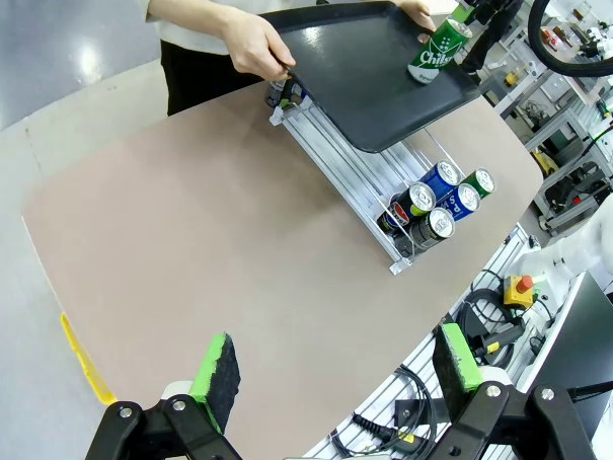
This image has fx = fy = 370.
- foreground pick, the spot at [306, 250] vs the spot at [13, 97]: The spot at [306, 250]
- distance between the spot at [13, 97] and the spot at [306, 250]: 1883 mm
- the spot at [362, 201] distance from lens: 676 mm
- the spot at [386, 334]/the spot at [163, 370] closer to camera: The spot at [163, 370]
